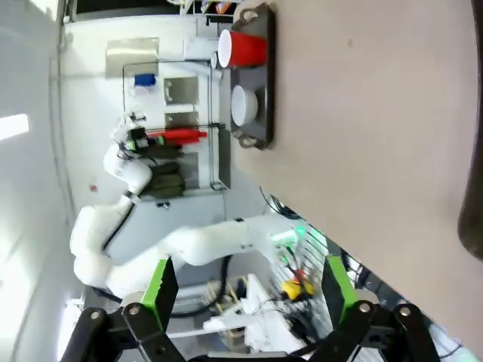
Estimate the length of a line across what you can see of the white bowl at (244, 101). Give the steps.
Real size ≈ 8.9 cm
Opposite edges: (244, 89), (244, 123)
Apparent size = 123 − 89 = 34 px
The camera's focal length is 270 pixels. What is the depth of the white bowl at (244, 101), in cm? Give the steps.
Distance from the camera = focal length × real size / apparent size = 270 × 8.9 / 34 = 70.7 cm
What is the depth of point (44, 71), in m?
2.501
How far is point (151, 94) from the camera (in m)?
3.550
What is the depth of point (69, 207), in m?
3.338
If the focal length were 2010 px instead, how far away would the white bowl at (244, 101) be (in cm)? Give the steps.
Distance from the camera = focal length × real size / apparent size = 2010 × 8.9 / 34 = 526.1 cm
